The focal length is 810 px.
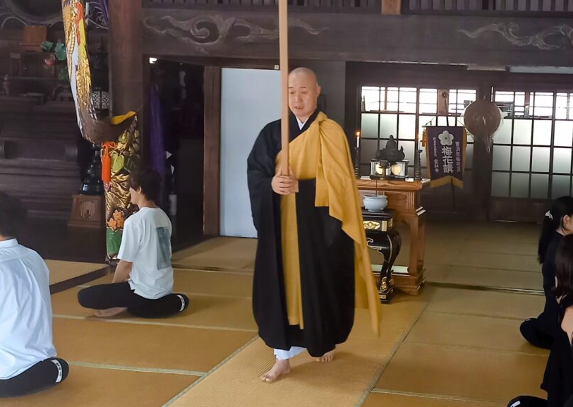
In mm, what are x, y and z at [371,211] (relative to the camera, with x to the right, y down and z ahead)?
(570, 52, 5421)

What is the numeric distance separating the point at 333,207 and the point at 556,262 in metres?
1.00

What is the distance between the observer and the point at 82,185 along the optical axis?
8180mm

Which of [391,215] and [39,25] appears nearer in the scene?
[391,215]

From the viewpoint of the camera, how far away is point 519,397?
3.04 meters

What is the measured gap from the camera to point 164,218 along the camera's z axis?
477cm

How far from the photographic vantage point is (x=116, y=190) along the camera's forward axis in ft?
19.8

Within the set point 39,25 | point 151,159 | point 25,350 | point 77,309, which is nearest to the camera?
point 25,350

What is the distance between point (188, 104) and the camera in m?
7.73

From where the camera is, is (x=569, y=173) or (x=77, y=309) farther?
(x=569, y=173)

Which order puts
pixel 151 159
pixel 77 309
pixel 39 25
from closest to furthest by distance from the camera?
pixel 77 309, pixel 151 159, pixel 39 25

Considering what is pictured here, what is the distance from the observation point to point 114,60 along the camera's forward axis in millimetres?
5925

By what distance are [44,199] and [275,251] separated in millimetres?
5410

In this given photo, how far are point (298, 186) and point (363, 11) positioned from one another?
221cm

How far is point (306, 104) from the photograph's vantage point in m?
3.77

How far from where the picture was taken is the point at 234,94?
769 centimetres

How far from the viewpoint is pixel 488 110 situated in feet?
31.3

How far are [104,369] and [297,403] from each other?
0.97m

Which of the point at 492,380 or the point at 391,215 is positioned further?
the point at 391,215

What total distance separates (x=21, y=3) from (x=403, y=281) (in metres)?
5.68

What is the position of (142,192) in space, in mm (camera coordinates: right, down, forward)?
(-834, -61, 4665)

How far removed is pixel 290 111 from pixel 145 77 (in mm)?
2348

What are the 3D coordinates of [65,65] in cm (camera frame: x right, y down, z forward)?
(-235, -146, 856)
